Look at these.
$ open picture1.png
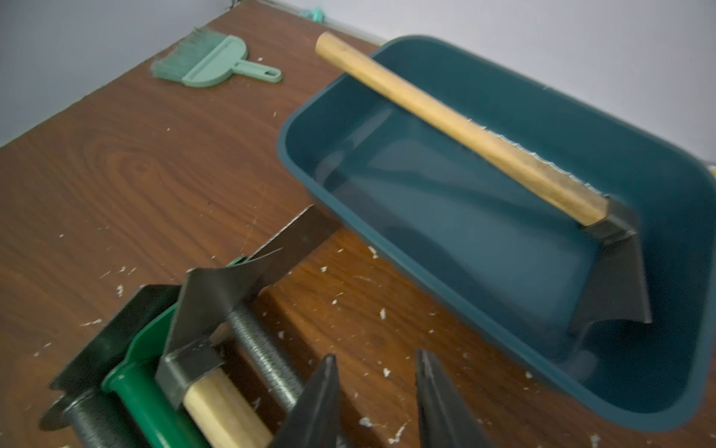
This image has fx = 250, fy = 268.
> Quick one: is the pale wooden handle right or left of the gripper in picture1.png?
Right.
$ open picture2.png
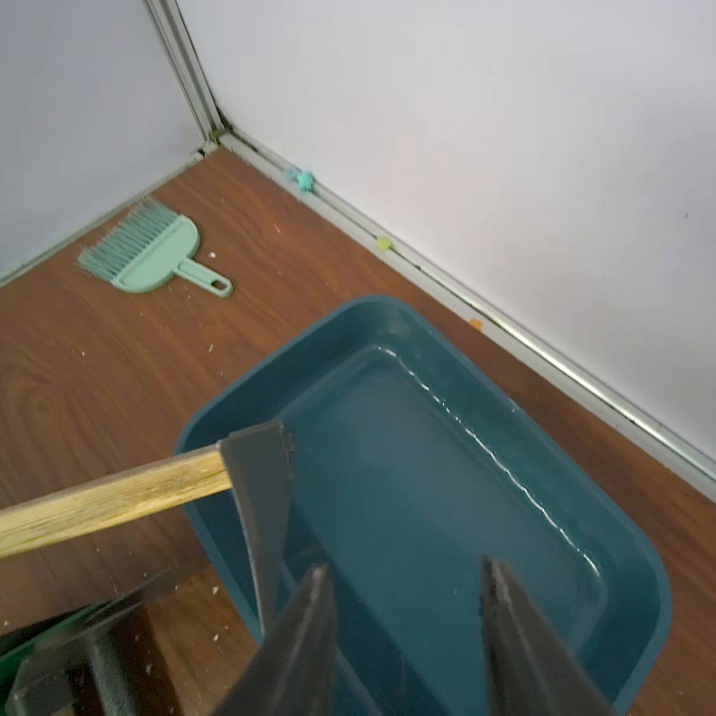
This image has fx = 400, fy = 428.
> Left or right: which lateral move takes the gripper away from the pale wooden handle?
Right.
